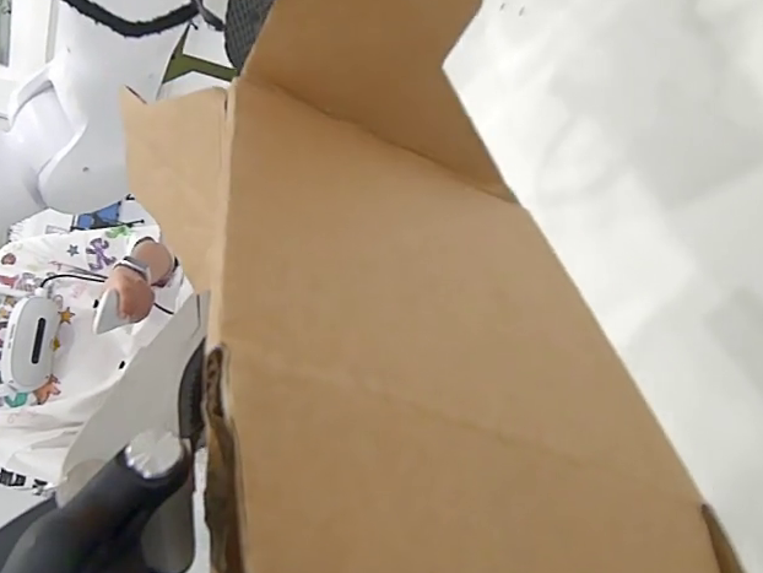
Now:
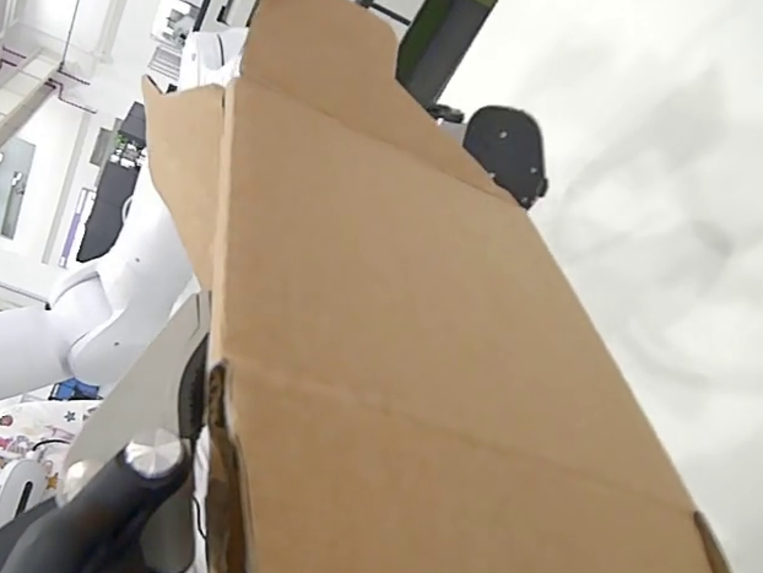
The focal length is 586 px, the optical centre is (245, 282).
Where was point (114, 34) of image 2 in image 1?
out of view
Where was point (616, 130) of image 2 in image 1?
out of view
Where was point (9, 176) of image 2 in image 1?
out of view
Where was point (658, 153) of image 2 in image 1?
out of view
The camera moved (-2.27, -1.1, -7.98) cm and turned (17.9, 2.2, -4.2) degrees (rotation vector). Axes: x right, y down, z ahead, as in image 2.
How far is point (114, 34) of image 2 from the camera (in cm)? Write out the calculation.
In image 1: out of view, so can't triangulate
Depth by eye ~ 637.2 cm
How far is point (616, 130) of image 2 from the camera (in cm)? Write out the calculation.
In image 1: out of view, so can't triangulate
Depth by eye ~ 34.4 cm
